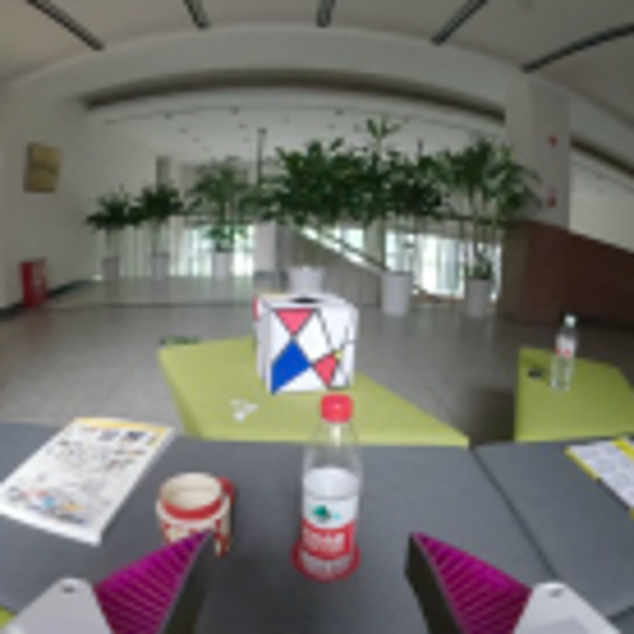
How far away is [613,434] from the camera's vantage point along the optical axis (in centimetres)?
79.6

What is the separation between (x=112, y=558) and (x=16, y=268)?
16.883 feet

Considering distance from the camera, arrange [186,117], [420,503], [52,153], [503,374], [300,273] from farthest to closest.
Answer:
[186,117]
[52,153]
[300,273]
[503,374]
[420,503]

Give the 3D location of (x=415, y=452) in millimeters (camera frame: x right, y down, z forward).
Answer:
(192, 255, 726)

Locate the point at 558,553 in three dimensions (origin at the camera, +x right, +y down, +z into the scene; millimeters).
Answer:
(357, 325, 428)

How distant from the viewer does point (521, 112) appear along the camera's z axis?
3800 mm

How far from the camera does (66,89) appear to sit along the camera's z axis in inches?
151.24

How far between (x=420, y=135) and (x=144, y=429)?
729.3 centimetres

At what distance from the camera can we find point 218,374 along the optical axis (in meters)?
1.09

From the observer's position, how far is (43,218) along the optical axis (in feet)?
14.69

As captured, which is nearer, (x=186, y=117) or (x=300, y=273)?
(x=300, y=273)

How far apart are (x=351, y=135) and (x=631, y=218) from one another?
20.291 feet

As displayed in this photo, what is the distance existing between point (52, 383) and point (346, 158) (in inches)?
121.04

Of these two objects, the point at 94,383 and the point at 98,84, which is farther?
the point at 98,84

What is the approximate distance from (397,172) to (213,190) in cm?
310.5

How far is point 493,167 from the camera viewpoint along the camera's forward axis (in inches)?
139.90

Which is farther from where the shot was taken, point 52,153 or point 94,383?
point 52,153

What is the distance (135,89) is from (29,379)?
490.5 cm

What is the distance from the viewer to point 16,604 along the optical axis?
278 mm

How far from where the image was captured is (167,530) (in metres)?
0.42

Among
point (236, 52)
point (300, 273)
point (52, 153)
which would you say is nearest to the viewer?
point (300, 273)

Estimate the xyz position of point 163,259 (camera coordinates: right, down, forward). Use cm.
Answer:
(-231.1, -93.6, 577.6)

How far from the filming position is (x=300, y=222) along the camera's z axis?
12.201 ft
